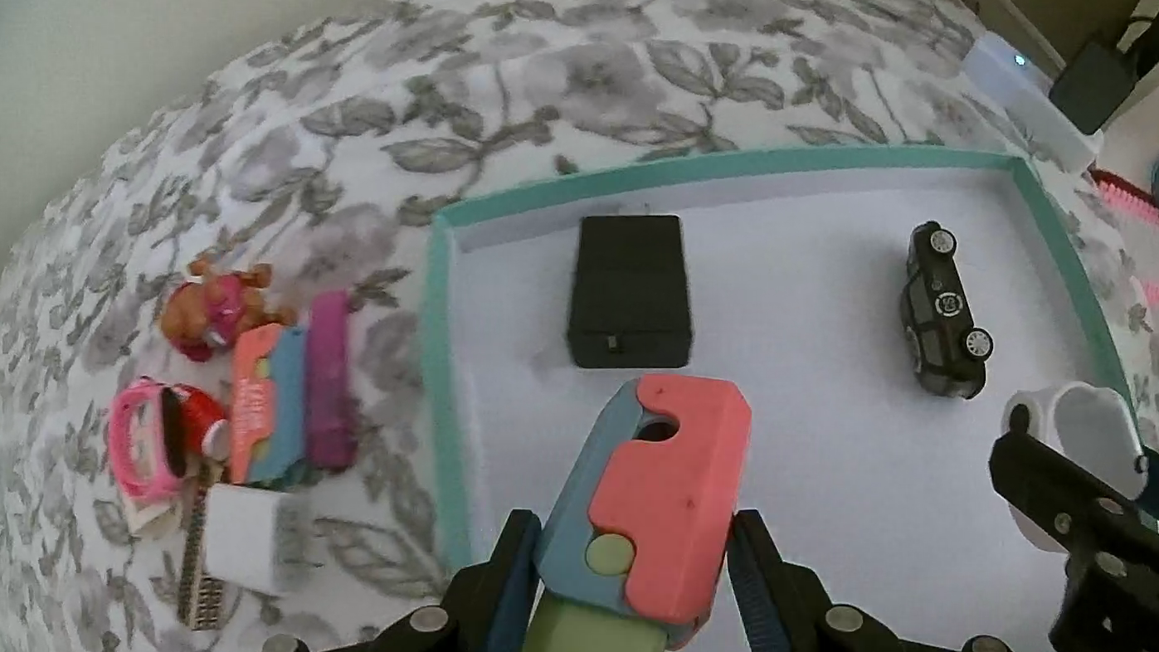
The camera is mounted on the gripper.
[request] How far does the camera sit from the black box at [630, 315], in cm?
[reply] Its depth is about 16.6cm.
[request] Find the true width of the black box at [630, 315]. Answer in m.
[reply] Somewhere near 0.038m.
